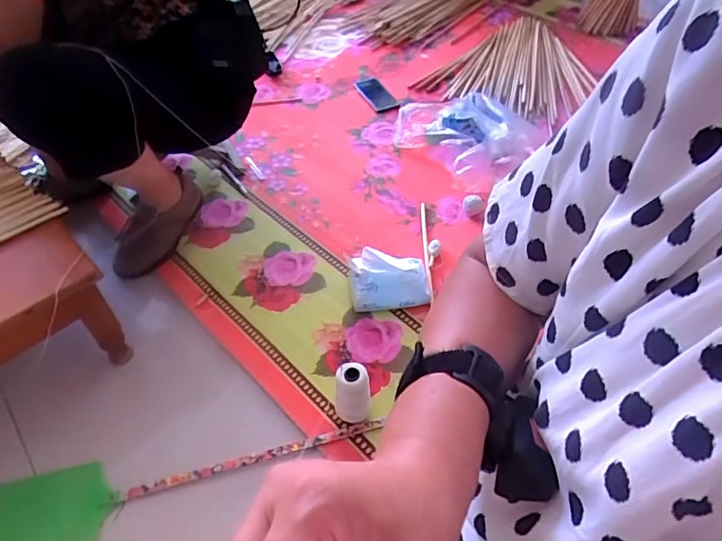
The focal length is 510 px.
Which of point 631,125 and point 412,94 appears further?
point 412,94

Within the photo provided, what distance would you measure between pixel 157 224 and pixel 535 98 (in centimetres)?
106.7

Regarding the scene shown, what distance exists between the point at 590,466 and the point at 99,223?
42.88 inches

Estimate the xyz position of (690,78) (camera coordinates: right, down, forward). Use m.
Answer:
(0.138, -0.081, 0.215)

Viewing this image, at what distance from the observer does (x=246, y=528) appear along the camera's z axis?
0.646ft

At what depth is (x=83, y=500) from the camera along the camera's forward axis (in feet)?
2.33

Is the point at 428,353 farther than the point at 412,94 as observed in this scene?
No

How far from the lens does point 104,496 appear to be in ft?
2.36

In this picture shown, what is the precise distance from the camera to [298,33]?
1.47m

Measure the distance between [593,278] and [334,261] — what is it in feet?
2.50

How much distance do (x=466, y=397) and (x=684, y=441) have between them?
4.23 inches

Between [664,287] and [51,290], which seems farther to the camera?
[51,290]

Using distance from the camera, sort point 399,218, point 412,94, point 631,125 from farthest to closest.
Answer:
point 412,94 → point 399,218 → point 631,125

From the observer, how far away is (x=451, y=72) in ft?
4.83

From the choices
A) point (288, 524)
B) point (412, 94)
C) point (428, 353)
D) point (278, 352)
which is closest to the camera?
point (288, 524)

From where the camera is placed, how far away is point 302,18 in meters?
1.50

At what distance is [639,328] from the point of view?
0.23 m

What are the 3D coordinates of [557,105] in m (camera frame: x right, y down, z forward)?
(0.544, -0.457, 1.420)

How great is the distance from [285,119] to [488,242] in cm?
101.0

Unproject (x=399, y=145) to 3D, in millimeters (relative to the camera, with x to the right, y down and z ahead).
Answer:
(91, -295, 1208)

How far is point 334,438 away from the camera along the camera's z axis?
2.574ft

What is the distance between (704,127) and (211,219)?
37.63 inches

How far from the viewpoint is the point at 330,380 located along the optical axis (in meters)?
0.85
